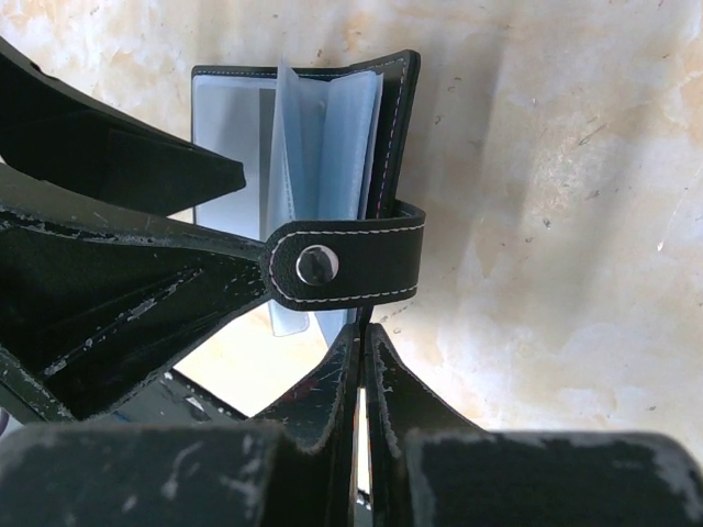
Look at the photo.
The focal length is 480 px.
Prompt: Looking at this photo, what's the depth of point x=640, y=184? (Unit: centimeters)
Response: 14.2cm

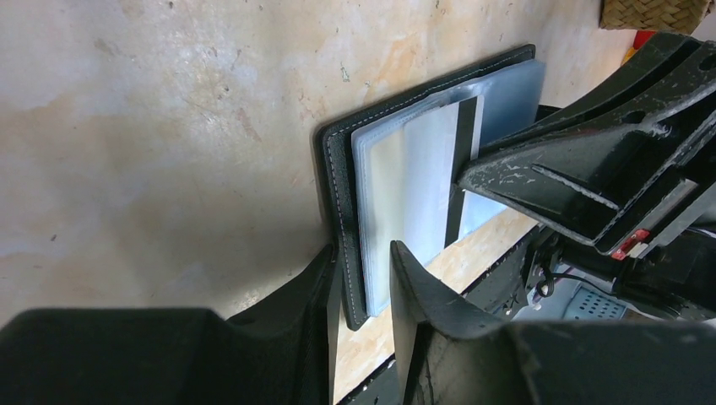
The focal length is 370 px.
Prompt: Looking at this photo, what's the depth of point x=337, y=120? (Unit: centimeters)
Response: 12.9cm

